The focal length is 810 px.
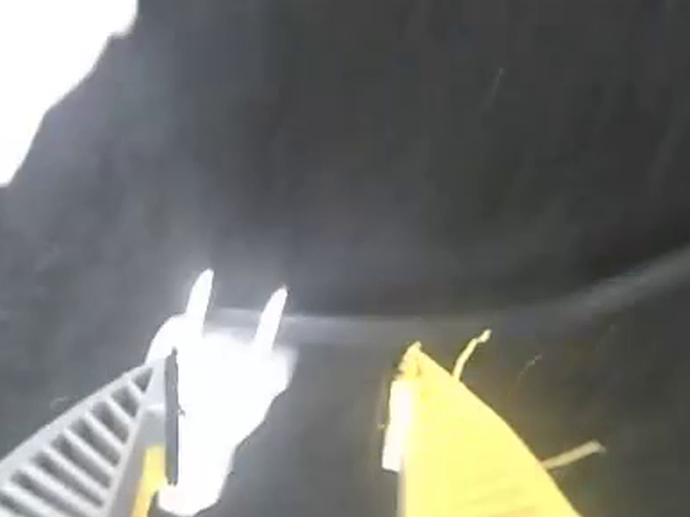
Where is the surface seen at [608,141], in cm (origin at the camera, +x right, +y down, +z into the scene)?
(4.4, -2.0, 14.4)

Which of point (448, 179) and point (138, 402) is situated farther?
point (448, 179)

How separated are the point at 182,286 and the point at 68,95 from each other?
0.04m

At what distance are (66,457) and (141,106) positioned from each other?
59 mm

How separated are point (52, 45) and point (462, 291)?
0.272 ft

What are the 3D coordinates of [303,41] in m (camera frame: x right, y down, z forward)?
(-0.007, -0.035, 0.131)

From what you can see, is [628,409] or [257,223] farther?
[628,409]

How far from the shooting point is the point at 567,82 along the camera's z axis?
139 mm

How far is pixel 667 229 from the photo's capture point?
0.499ft

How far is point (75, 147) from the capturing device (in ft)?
0.43

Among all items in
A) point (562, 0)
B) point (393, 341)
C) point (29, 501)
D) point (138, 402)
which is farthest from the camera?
point (393, 341)

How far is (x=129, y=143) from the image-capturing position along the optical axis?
0.13 m

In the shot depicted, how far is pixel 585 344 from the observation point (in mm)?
160

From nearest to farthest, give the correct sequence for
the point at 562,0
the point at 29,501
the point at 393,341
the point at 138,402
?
the point at 29,501 → the point at 138,402 → the point at 562,0 → the point at 393,341

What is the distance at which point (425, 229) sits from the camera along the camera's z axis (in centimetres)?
14.6

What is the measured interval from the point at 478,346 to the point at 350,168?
0.04 m

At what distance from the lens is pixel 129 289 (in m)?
0.14

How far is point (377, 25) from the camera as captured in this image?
0.13 meters

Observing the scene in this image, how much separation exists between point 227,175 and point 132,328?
0.04m

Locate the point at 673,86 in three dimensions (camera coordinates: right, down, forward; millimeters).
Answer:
(54, -28, 142)

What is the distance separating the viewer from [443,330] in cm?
15.5

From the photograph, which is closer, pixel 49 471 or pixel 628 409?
pixel 49 471

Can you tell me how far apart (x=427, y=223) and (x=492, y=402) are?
41mm
